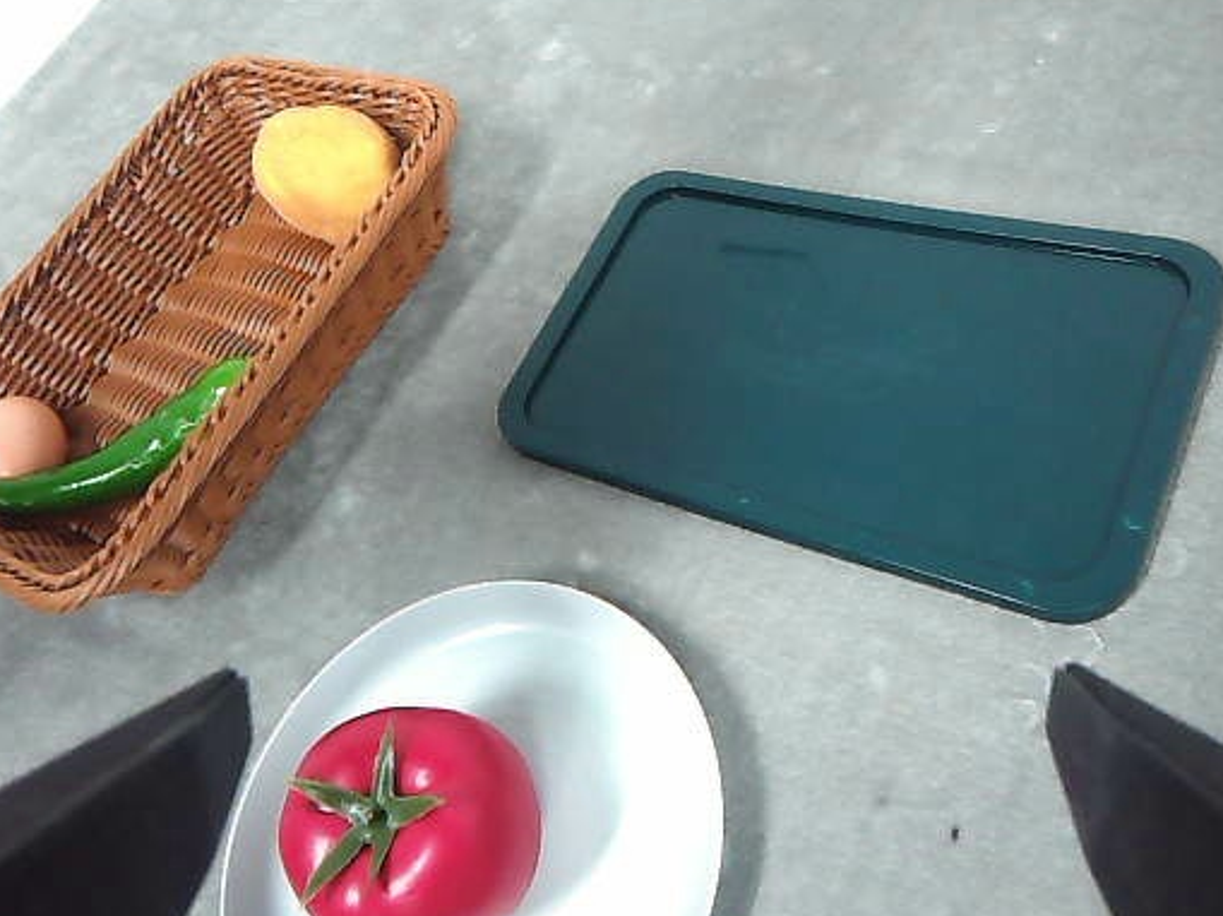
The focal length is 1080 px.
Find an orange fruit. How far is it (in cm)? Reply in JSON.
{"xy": [323, 167], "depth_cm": 51.1}
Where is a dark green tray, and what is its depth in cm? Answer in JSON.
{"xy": [870, 383], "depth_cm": 43.1}
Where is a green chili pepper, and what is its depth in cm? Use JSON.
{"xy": [104, 458], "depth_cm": 49.5}
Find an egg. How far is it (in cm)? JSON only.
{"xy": [13, 438], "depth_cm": 50.8}
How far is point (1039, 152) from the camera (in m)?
0.470
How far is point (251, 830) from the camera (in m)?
0.397
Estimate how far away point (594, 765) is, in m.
0.384
